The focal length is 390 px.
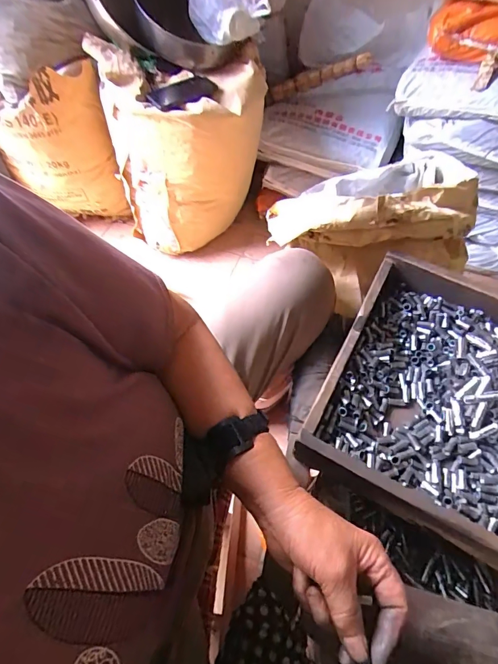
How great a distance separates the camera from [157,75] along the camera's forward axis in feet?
2.759

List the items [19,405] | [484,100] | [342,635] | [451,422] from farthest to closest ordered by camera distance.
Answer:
[484,100] > [451,422] > [342,635] > [19,405]

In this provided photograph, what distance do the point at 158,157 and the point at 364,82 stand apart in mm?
717

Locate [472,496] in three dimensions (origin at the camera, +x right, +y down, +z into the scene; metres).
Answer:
(0.283, 0.209, 0.496)

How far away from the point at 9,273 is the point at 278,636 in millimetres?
446

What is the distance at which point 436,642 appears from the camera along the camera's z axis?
38.1 cm

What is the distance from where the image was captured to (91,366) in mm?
272

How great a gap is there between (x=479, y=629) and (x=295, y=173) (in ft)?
3.651

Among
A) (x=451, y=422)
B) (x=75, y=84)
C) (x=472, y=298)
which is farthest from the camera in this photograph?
(x=75, y=84)

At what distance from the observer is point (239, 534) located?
80.9 centimetres

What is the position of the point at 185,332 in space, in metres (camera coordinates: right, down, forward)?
(-0.065, 0.000, 0.402)

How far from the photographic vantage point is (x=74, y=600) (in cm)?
26.2

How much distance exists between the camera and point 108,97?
825 mm

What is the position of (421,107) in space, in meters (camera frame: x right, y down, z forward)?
(0.436, -0.566, 0.987)

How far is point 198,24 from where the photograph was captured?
2.717ft

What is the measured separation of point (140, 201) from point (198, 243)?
0.208 metres

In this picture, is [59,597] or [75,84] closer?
[59,597]

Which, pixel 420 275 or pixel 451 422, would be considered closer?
pixel 451 422

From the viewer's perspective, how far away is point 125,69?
792 millimetres

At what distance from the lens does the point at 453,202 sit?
25.39 inches

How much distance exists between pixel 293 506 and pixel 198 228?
37.01 inches

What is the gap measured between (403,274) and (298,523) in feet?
1.506

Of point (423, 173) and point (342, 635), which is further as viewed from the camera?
point (423, 173)
